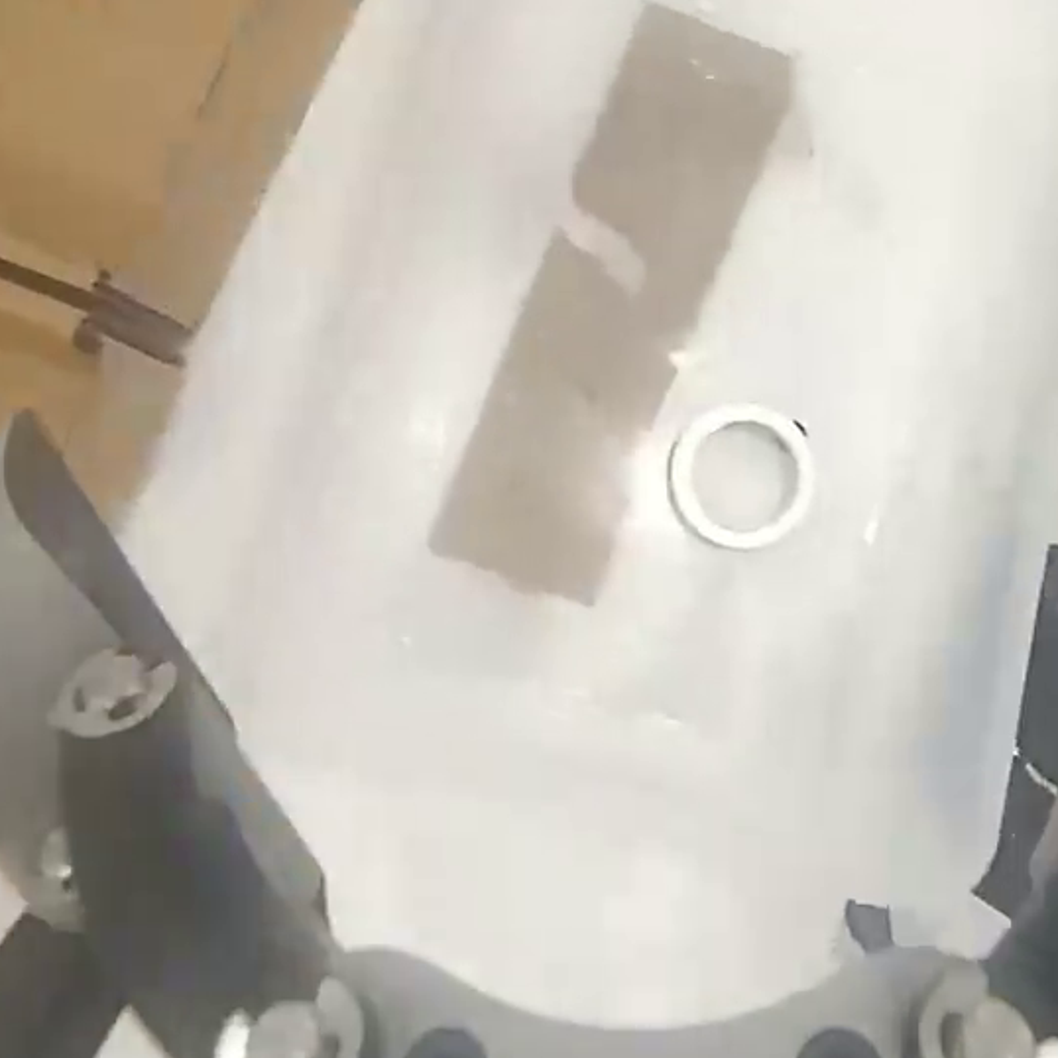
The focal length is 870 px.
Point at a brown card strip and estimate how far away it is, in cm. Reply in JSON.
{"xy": [693, 111], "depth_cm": 35.9}
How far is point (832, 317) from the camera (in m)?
0.35
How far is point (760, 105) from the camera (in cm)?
35.9
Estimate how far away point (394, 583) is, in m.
0.32
